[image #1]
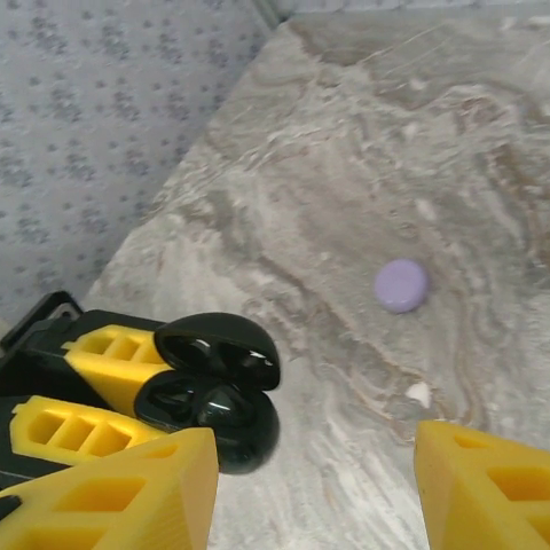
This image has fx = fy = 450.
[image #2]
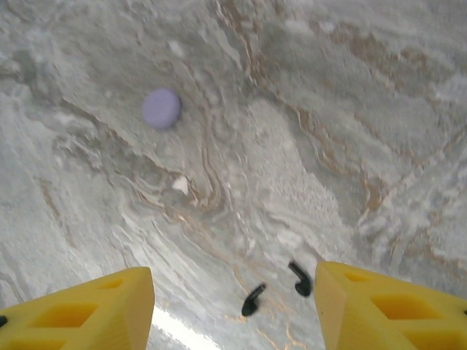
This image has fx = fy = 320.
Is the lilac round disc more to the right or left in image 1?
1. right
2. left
1.
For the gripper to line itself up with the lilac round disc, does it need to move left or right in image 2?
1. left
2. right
1.
